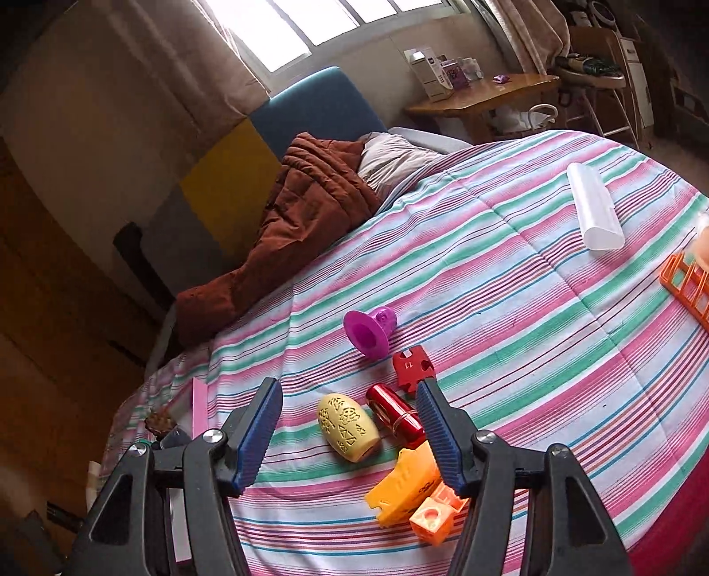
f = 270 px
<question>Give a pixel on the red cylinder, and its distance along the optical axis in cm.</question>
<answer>(395, 414), 19.8 cm</answer>
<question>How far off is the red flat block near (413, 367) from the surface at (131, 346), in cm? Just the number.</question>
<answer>154.8</answer>
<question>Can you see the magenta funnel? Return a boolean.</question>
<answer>true</answer>
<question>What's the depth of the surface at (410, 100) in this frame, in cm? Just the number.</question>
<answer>94.0</answer>
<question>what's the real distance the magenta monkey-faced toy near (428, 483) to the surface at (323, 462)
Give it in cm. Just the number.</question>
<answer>no magenta monkey-faced toy visible</answer>
